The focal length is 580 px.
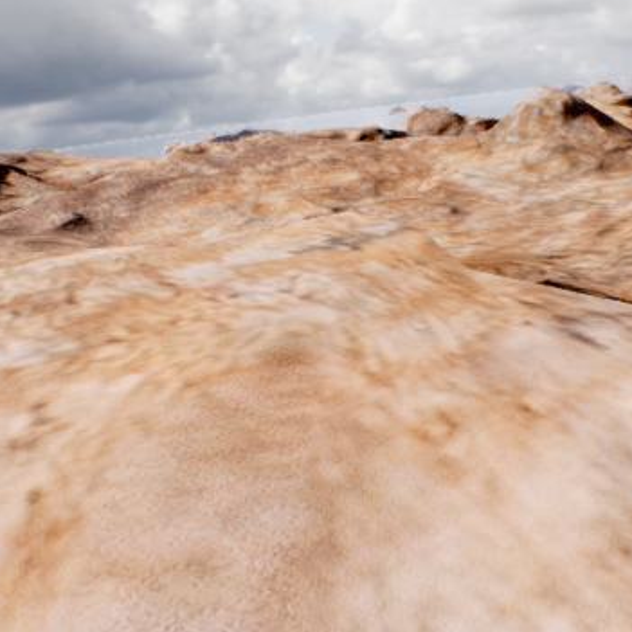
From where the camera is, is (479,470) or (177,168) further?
(177,168)

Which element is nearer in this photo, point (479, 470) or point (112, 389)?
point (479, 470)

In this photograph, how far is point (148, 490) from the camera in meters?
3.13

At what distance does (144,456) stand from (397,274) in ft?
12.1

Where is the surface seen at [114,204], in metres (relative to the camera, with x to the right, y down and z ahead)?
(-5.86, -3.25, 16.13)

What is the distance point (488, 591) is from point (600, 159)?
21.1 metres

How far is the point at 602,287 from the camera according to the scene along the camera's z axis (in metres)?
7.41

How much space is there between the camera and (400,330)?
5.00 metres

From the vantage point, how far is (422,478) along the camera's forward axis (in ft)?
10.7

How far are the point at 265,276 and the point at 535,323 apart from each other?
9.75 feet

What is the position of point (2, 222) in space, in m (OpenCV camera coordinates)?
(-8.15, -2.44, 14.28)

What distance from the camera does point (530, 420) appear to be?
3.67m

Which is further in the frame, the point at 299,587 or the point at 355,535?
the point at 355,535

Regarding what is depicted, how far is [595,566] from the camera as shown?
2.66 meters

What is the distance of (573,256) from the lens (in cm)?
893

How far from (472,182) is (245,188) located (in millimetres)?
7306

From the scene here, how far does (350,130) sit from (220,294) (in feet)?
92.7

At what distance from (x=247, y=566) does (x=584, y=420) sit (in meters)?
2.20

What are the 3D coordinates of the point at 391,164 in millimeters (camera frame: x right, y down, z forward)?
(2839, -5852, 22139)

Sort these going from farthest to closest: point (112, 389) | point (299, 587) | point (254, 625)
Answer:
point (112, 389) → point (299, 587) → point (254, 625)

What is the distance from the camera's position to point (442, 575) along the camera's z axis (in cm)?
267

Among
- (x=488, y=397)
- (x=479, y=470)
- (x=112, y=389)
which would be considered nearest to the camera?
(x=479, y=470)

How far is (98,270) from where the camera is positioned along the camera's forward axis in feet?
23.6
